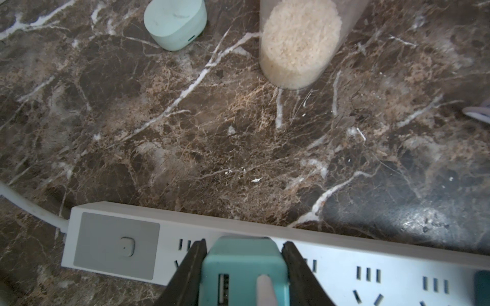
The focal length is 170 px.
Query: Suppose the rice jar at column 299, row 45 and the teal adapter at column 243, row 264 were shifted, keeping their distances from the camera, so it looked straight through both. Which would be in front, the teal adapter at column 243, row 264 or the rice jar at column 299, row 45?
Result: The teal adapter.
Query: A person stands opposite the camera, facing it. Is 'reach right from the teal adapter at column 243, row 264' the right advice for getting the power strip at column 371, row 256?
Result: No.
